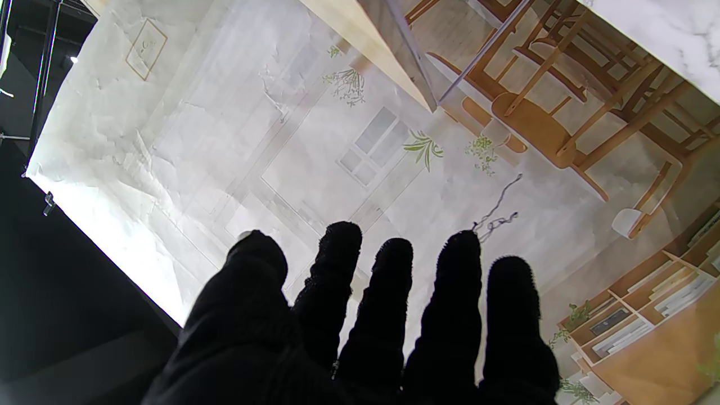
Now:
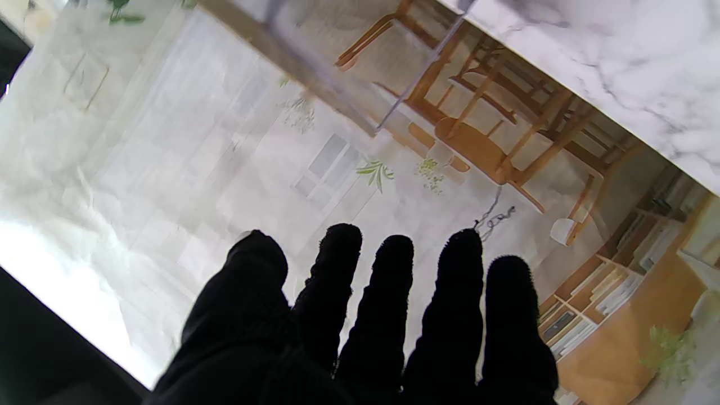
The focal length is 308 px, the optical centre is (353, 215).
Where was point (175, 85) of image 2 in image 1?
[228, 54]
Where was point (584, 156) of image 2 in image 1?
[662, 141]
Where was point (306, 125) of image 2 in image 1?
[355, 98]
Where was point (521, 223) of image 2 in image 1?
[579, 211]
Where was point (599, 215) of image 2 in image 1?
[671, 207]
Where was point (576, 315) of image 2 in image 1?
[631, 313]
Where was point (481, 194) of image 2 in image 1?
[537, 178]
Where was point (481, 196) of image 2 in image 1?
[538, 179]
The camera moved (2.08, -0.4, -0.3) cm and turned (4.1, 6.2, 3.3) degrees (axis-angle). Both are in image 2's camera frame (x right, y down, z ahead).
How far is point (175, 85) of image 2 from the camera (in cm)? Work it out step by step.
In image 1: (228, 54)
Lens distortion: small
Without the rotation = (228, 54) rotated by (-4.1, -6.2, -3.3) degrees = (184, 82)
Parallax in x = 184 - 175 = 9 px, too small to triangulate
Depth by eye ≈ 70.3 cm
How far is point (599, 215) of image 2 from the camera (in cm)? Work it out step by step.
In image 1: (671, 207)
Lens distortion: small
Without the rotation = (671, 207) rotated by (-4.1, -6.2, -3.3) degrees = (608, 213)
Parallax in x = 608 - 599 = 9 px, too small to triangulate
Depth by eye ≈ 58.7 cm
